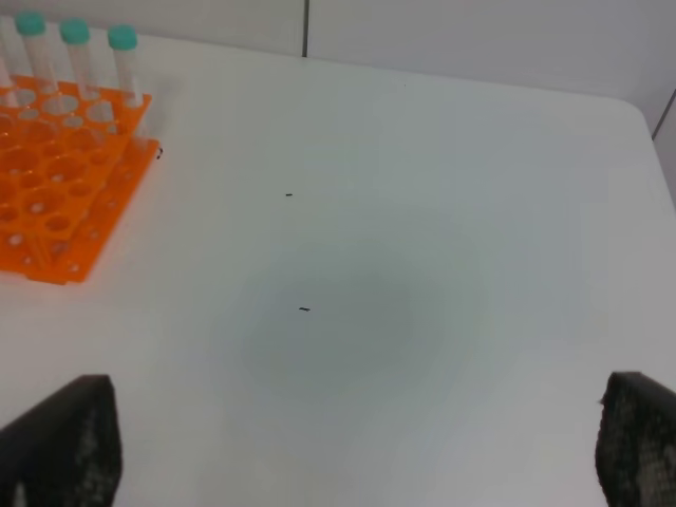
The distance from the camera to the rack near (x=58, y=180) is 0.481 m.
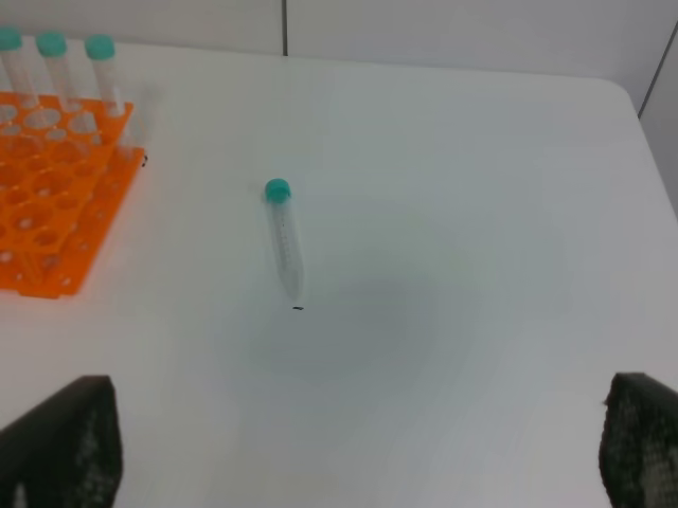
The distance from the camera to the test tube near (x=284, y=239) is 0.524 m.
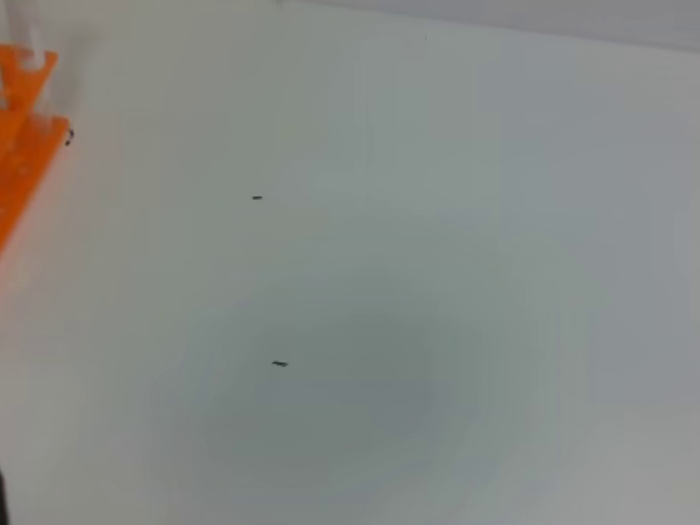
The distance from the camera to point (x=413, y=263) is 0.535 m.
